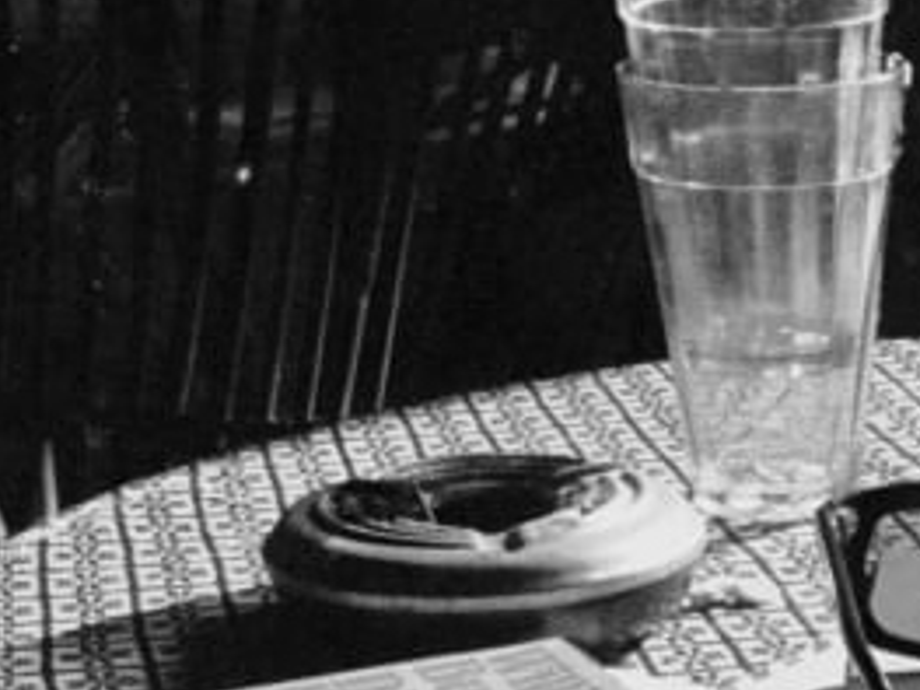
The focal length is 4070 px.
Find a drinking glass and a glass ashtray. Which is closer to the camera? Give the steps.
Drinking glass: pixel (767, 274), depth ≈ 103.1 cm
Glass ashtray: pixel (491, 551), depth ≈ 91.9 cm
Depths: 91.9 < 103.1
Answer: glass ashtray
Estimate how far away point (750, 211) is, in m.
1.022
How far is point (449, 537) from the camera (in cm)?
92.6
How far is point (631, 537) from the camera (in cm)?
93.2
